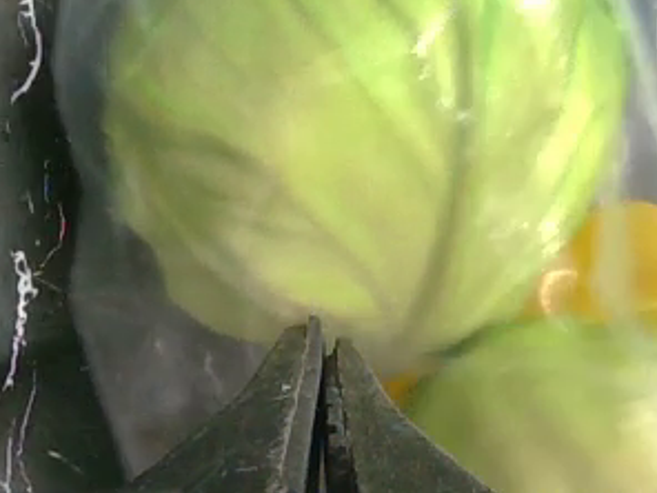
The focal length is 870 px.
(1) Roughly how far is the spot at pixel (25, 67) from the spot at pixel (127, 334) in the actual scene (centimeters)?
Solution: 6.0
(2) Which sits further from the lens, the spot at pixel (456, 118) or the spot at pixel (25, 67)?
Solution: spot at pixel (25, 67)
(3) Compare the depth of the spot at pixel (527, 154) and the spot at pixel (74, 234). Which is farther?
Solution: spot at pixel (74, 234)
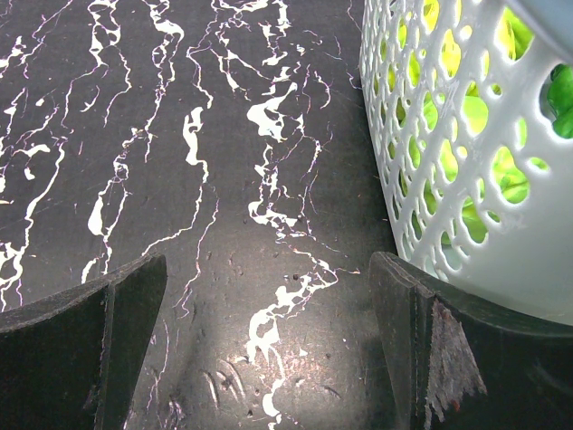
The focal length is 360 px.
(4) Roughly how far is the spot at pixel (355, 24) from the spot at pixel (128, 183) in the actual scene (centimeters)?
Solution: 22.8
(5) Which sits further from the lens, the spot at pixel (329, 208) or the spot at pixel (202, 109)?
Solution: spot at pixel (202, 109)
(6) Compare the depth of the spot at pixel (94, 413) and the spot at pixel (242, 186). Which is farther?
Solution: spot at pixel (242, 186)
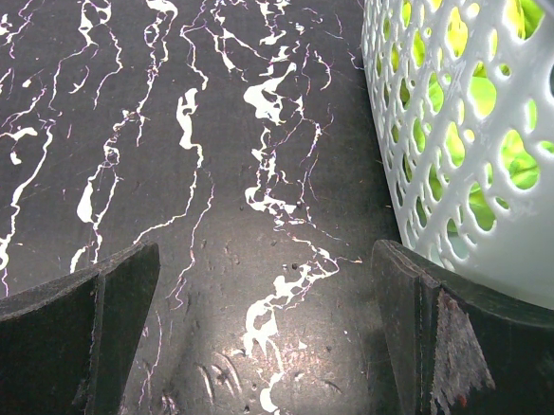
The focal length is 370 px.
(7) Roughly how far is the spot at pixel (521, 302) from the spot at pixel (432, 311) in the actual scene (centimeters)?
Solution: 2.0
(8) Which sits further from the lens, the spot at pixel (371, 84) or the spot at pixel (460, 62)?
Solution: spot at pixel (371, 84)
(9) Compare the depth of the spot at pixel (416, 167) and the spot at pixel (432, 311). Which is farther?
Solution: spot at pixel (416, 167)
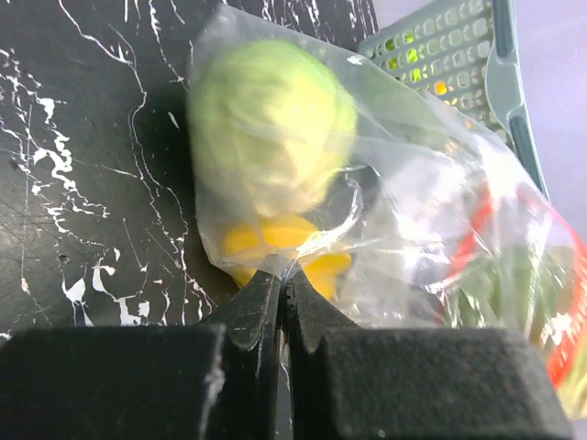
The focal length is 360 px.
(10) Roughly how far is the spot at pixel (302, 110) from the spot at pixel (264, 240) in the actual scene (centimeters)?
Solution: 6.1
(11) Which sits further from the lens, the spot at pixel (203, 44) or the spot at pixel (100, 83)?
Solution: spot at pixel (203, 44)
(12) Compare the depth of the spot at pixel (264, 240) and the spot at pixel (427, 48). Which is farther?
Solution: spot at pixel (427, 48)
